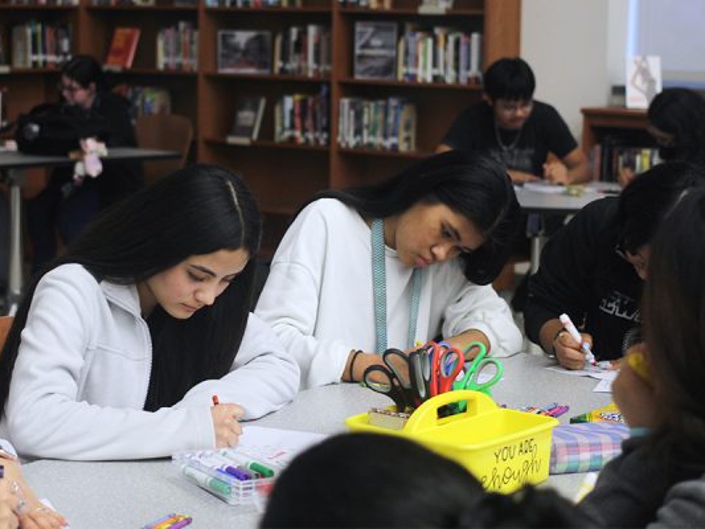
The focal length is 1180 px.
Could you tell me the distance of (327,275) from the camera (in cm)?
251

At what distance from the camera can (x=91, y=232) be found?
6.54 ft

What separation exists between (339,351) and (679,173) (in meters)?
0.71

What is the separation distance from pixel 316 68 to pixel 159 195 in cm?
491

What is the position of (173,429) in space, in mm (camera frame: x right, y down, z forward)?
(-262, 242, 1733)

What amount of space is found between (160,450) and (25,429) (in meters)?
0.20

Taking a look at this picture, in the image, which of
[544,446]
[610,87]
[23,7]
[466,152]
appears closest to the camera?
[544,446]

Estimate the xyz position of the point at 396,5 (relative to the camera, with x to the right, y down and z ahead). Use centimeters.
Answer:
(25, -147, 672)

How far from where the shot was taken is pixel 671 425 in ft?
3.45

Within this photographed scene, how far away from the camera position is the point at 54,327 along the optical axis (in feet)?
5.99

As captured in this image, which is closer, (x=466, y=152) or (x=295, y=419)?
(x=295, y=419)

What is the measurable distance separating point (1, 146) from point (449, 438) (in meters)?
4.88

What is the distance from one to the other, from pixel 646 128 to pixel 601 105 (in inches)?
14.2

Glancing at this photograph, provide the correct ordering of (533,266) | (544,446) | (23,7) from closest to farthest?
(544,446)
(533,266)
(23,7)

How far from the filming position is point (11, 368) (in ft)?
6.06

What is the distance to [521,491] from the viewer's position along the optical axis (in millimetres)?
795

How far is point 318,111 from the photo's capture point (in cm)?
678

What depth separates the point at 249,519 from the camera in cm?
149

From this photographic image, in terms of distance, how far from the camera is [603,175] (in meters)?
5.92

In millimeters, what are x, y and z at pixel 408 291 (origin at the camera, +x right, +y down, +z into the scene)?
(122, 60, 2609)

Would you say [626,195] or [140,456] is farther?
[626,195]

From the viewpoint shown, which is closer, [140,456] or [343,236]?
[140,456]

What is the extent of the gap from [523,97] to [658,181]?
3206 millimetres
